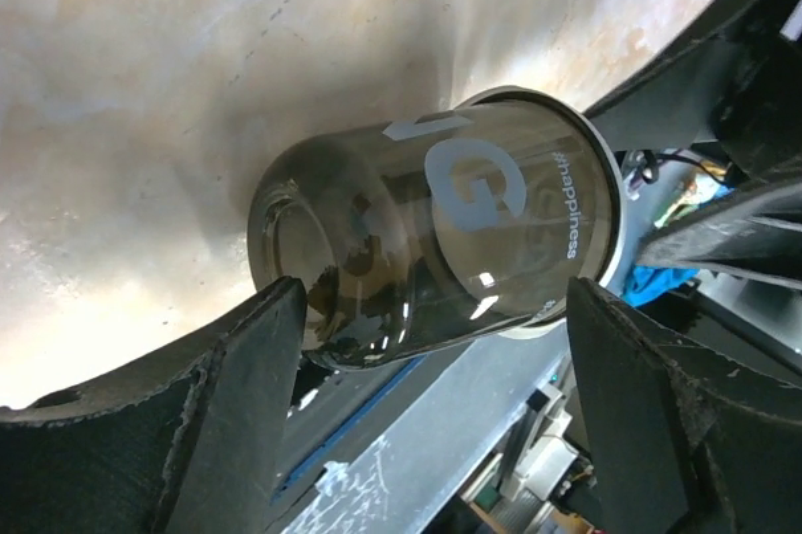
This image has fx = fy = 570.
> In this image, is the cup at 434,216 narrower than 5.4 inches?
yes
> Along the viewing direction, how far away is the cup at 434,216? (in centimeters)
14.0 centimeters
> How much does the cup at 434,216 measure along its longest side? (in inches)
4.4 inches
